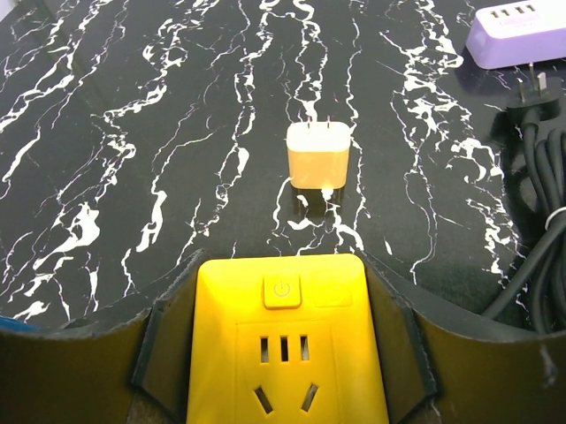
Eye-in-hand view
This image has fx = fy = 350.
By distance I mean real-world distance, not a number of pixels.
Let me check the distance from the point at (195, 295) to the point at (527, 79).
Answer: Straight line: 34.9 centimetres.
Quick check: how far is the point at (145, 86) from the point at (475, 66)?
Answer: Somewhere around 31.9 centimetres.
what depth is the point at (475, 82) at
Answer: I'd estimate 31.2 centimetres.
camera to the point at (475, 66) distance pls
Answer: 32.4 centimetres, roughly.
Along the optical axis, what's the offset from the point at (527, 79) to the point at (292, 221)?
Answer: Estimated -6.2 centimetres.
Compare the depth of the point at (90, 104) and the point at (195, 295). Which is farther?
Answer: The point at (90, 104), it's more distant.
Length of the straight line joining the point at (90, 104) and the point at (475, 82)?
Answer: Roughly 36.2 centimetres.
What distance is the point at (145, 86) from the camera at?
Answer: The point at (145, 86) sits about 34.1 centimetres away.
